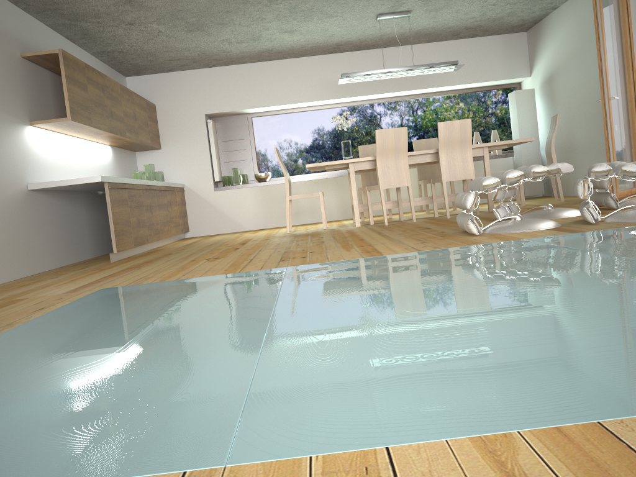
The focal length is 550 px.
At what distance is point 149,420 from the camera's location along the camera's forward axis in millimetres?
1078

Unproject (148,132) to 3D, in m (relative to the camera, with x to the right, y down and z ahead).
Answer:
(-2.33, -1.23, 7.58)

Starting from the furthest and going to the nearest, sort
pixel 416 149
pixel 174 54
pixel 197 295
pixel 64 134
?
pixel 416 149
pixel 174 54
pixel 64 134
pixel 197 295

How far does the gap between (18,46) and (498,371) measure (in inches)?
210

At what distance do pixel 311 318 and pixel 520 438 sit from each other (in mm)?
1030

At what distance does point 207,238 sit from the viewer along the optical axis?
23.9 feet

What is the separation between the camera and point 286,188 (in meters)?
6.47

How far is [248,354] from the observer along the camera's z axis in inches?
57.9

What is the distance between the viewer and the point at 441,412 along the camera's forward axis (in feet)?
3.14

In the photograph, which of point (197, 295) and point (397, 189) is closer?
point (197, 295)

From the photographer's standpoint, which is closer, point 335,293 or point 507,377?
point 507,377

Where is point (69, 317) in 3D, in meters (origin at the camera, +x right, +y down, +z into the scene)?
(-1.08, 0.41, 2.39)

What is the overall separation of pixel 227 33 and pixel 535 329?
5.99m

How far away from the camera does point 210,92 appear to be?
812 cm

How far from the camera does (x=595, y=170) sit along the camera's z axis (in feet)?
11.6

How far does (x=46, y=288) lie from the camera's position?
3.62 m

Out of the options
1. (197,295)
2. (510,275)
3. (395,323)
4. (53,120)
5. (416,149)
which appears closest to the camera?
(395,323)

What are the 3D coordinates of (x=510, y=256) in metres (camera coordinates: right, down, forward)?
(0.93, 0.17, 2.67)

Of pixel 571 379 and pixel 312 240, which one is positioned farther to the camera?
pixel 312 240

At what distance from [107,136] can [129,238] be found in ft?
4.79

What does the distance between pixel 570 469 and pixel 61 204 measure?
563 cm

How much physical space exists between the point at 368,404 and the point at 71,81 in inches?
199

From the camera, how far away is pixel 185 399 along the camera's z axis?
1.18 metres
